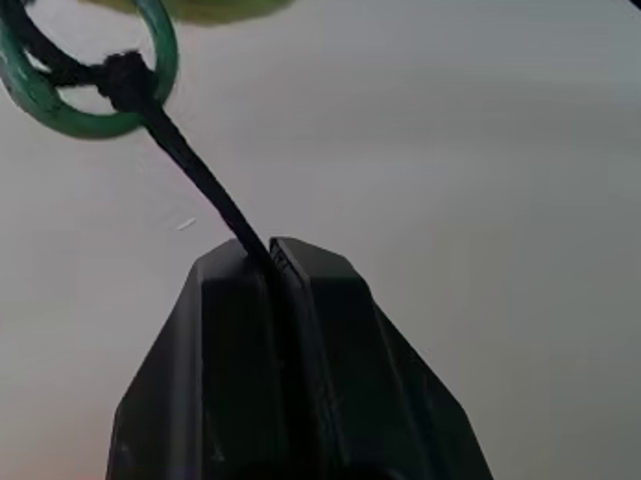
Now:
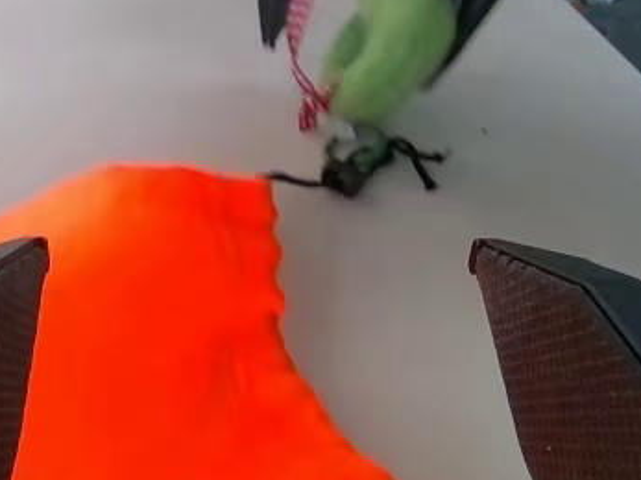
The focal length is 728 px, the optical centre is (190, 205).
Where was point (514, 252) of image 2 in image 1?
on the gripper
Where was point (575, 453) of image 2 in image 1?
on the gripper
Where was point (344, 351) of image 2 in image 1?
out of view
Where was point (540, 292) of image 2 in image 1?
on the gripper
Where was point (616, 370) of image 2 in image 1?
on the gripper
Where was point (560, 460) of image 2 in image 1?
on the gripper
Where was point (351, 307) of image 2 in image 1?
out of view
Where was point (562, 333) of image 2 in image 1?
on the gripper
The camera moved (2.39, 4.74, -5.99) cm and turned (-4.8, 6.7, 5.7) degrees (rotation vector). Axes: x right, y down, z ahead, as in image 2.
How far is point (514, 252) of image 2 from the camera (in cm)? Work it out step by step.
Same point in image 1: it moves with the camera, so can't triangulate
Depth ≈ 9.5 cm
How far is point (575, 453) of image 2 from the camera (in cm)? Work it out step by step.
Same point in image 1: it moves with the camera, so can't triangulate
Depth ≈ 7.7 cm
